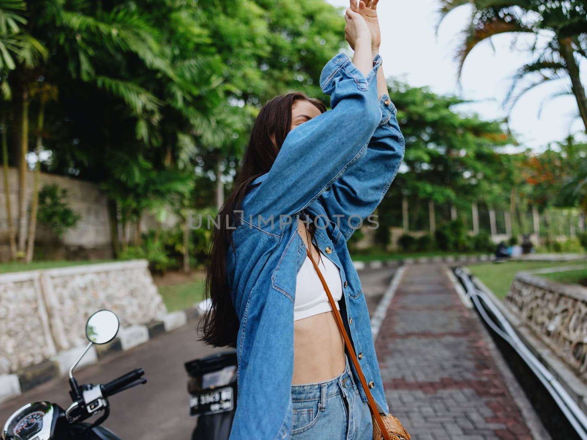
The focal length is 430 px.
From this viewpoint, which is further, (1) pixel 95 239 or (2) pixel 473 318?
(1) pixel 95 239

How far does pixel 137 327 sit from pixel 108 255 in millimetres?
3898

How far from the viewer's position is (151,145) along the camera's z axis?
952 centimetres

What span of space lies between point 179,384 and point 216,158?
9324 millimetres

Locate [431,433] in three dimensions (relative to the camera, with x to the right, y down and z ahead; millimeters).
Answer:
(1055, 1632, 3313)

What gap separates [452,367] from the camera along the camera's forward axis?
4.84m

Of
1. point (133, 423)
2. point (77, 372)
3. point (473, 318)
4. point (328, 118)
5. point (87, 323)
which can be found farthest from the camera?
point (473, 318)

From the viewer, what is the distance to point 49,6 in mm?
5599

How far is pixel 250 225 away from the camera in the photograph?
3.97ft

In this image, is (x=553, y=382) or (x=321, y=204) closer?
(x=321, y=204)

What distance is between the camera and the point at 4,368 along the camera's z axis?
4078 mm

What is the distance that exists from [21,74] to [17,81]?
15 centimetres

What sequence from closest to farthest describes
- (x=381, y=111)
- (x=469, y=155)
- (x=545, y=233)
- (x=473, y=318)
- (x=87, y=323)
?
(x=381, y=111) < (x=87, y=323) < (x=473, y=318) < (x=469, y=155) < (x=545, y=233)

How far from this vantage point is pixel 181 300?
8.11 m

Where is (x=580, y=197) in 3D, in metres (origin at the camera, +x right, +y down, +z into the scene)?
(4.62, -0.37, 7.06)

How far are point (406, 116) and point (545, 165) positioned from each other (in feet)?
24.1

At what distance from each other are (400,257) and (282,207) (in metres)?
19.8

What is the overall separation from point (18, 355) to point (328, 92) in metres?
4.56

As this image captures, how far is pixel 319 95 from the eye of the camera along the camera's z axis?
14.8 m

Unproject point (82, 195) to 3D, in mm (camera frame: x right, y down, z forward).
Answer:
(-4306, -497, 8658)

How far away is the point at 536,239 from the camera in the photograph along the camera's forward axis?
32.0 meters

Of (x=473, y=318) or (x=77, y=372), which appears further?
(x=473, y=318)

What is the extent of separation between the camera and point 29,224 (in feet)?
23.8
